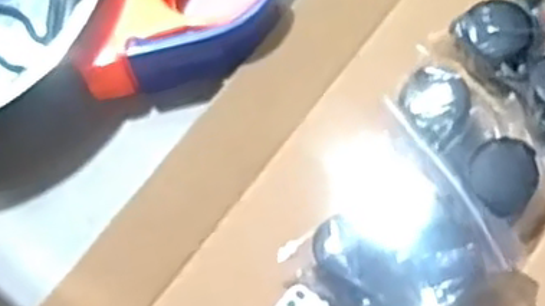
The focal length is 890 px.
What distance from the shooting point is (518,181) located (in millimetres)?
511

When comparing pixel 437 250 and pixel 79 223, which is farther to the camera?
pixel 79 223

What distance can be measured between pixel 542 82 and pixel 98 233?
0.283 metres

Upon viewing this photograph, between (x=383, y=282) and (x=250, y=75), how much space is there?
15.7 cm

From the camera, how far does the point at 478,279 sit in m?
0.487

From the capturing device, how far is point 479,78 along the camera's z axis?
22.05 inches

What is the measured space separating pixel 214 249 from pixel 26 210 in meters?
0.120

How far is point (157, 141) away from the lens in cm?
56.2

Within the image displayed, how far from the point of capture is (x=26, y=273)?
1.773 ft

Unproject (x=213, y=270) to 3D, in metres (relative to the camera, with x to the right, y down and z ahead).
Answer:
(-0.035, 0.071, 0.533)

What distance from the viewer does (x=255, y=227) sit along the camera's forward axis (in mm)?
540

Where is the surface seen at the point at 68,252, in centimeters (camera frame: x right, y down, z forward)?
(-12.6, 6.1, 54.9)

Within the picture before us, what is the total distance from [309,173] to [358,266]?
76 millimetres

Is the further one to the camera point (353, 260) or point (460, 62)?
point (460, 62)

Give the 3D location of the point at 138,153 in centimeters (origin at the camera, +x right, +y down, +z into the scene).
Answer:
(-8.4, 0.0, 56.1)

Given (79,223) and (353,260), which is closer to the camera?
(353,260)

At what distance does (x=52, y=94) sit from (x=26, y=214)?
111 millimetres

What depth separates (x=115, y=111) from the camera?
62.3 cm

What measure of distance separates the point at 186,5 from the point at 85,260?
17.9 cm

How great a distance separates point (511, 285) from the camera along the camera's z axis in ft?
1.703

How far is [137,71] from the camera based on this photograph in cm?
54.2
